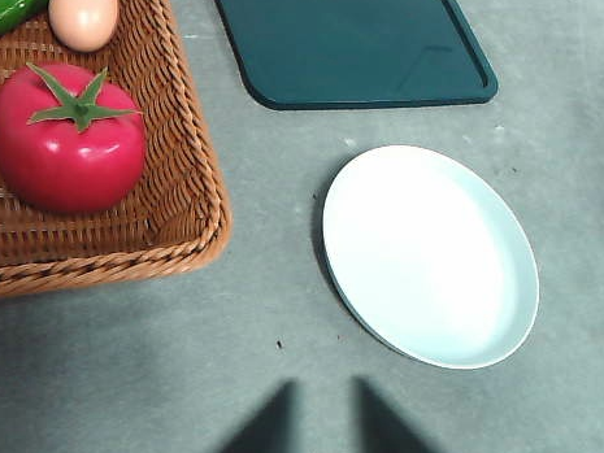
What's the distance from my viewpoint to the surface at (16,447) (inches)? 11.9
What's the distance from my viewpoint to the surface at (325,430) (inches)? 14.3
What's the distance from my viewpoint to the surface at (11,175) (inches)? 12.7
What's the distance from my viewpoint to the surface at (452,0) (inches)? 25.2
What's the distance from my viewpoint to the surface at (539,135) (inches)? 23.3
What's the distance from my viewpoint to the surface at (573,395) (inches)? 17.5
